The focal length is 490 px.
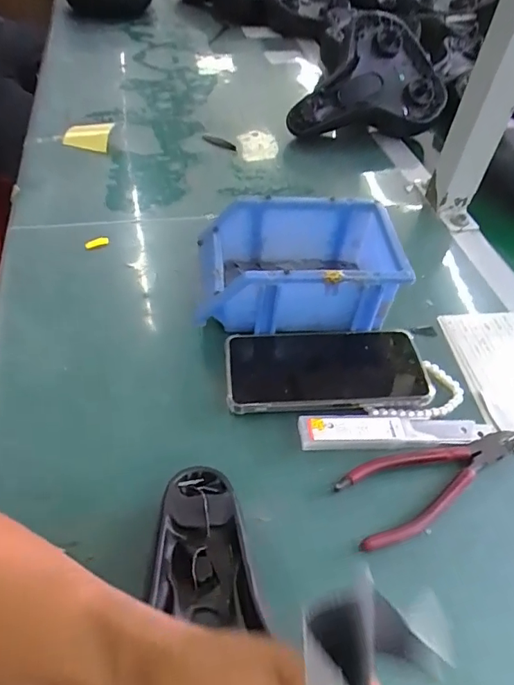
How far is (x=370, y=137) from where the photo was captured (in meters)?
0.810

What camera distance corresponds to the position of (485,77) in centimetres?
51.0

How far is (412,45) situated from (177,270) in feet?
1.880

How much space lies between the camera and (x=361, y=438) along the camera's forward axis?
1.236 ft

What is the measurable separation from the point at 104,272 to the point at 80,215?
112 millimetres

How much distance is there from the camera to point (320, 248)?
1.717 ft

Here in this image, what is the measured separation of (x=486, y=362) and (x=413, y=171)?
441 mm

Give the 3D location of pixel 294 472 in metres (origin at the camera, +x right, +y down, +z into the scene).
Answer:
(0.027, 0.097, 0.363)

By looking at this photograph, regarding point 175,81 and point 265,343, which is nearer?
point 265,343

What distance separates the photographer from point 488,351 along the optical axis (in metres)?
0.465

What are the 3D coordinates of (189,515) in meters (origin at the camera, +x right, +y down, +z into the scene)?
(-0.041, 0.104, 0.291)

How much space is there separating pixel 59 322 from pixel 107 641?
321mm

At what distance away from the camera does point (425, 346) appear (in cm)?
47.0

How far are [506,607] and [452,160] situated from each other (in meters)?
0.466

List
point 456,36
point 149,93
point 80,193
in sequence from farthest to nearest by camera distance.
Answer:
point 456,36 > point 149,93 > point 80,193

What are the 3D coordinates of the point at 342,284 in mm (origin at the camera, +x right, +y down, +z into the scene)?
(71, -49, 412)

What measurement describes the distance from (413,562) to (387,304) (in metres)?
0.211

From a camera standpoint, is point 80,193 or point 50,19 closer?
point 80,193

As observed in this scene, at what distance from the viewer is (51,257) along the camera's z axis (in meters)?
0.503

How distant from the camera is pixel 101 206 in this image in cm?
57.6

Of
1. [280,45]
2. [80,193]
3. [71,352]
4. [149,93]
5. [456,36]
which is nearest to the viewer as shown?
[71,352]

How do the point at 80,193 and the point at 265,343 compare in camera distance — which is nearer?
the point at 265,343

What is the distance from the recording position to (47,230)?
53.4cm
